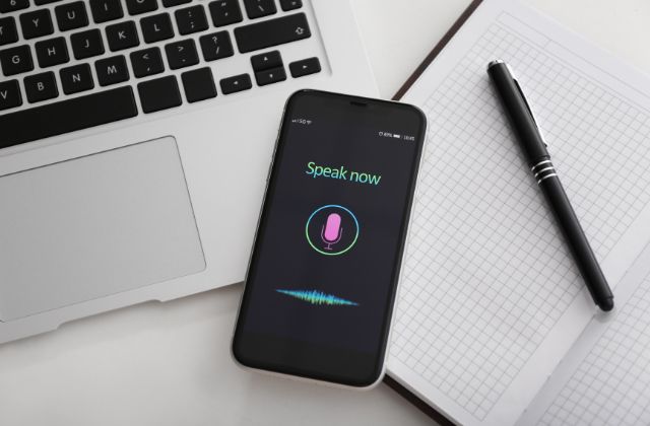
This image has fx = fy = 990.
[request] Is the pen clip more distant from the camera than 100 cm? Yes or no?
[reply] no
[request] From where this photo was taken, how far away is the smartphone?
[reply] About 48.5 cm from the camera.
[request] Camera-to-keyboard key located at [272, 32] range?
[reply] Estimated at 50.2 cm.
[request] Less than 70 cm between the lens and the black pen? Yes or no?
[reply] yes
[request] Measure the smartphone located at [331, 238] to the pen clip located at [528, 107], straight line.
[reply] My estimate is 12.6 cm.
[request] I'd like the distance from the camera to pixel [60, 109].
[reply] It's roughly 49.4 cm from the lens.
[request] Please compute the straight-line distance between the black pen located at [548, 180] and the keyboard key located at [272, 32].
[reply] It comes to 15.8 cm.
